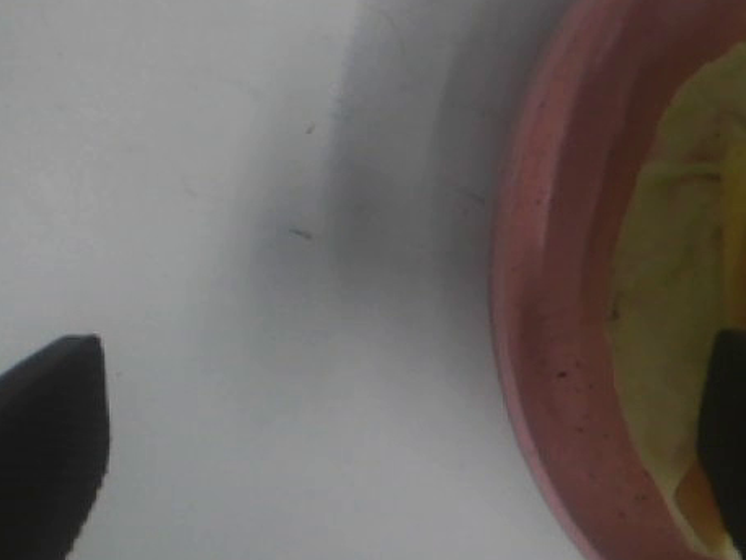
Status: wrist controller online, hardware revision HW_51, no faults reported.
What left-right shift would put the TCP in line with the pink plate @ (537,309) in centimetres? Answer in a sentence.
The sideways correction needed to align the end effector with the pink plate @ (537,309) is 3.4 centimeters to the right.

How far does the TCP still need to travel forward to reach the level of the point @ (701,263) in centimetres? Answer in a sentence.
Depth-wise, along the approach, the point @ (701,263) lies in front of the fingers by 6.5 centimeters.

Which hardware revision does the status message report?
Hardware revision HW_51.

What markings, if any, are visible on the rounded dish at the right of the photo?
The dish has a scattering of small dark specks on its surface.

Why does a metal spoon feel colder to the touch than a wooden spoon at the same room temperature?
Metal conducts heat away from the skin more quickly than wood does.

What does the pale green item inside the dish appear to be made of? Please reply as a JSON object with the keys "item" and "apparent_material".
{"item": "pale green item in the dish", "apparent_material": "possibly leafy plant matter or an imitation of it; uncertain"}

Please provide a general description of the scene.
A pale surface fills most of the view, with soft shadows across it. At the right edge is part of a pink, rounded dish holding something pale green along with yellow and orange pieces. Dark gripper fingers intrude at the lower left and lower right.

